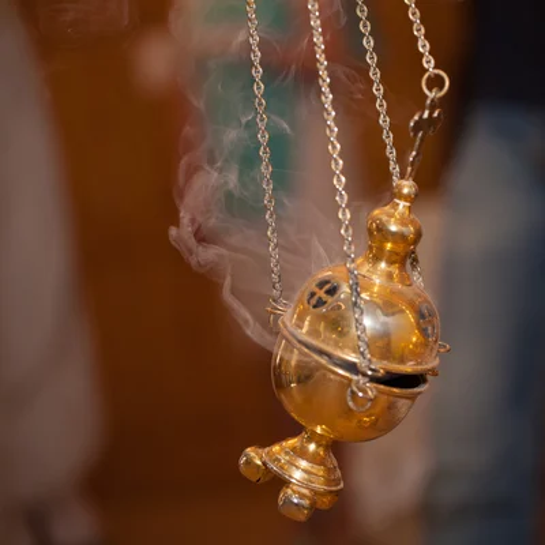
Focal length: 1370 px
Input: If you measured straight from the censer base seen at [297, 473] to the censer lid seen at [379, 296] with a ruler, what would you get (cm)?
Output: 12.1 cm
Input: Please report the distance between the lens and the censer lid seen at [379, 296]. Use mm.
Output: 837 mm
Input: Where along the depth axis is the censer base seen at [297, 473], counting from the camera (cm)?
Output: 84.7 cm
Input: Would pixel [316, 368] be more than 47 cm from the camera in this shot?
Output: yes
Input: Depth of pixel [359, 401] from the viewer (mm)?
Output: 822 mm
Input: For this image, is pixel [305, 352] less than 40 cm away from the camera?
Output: no
